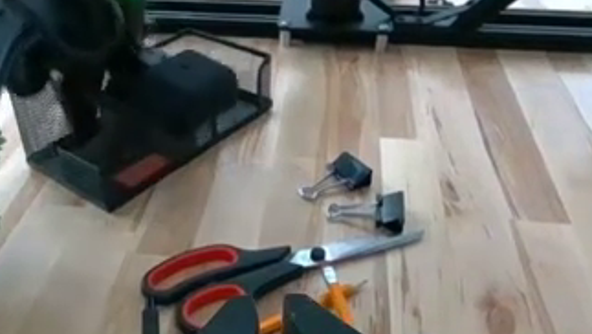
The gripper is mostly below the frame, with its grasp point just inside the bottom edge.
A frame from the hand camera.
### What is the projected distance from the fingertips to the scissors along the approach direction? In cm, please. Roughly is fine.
26 centimetres

